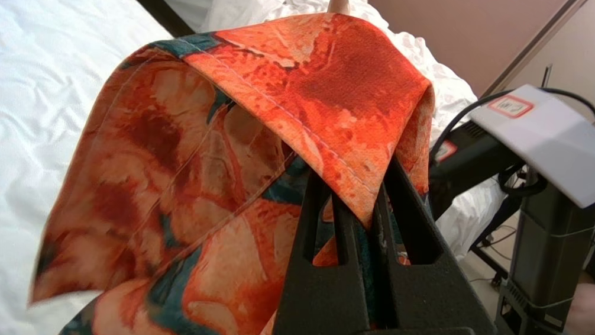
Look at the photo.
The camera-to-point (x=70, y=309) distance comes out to 44.1 centimeters.
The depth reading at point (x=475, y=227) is 117.6 centimeters.
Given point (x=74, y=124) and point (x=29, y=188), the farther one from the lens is point (x=74, y=124).
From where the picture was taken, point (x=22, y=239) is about 47.4 centimeters away.
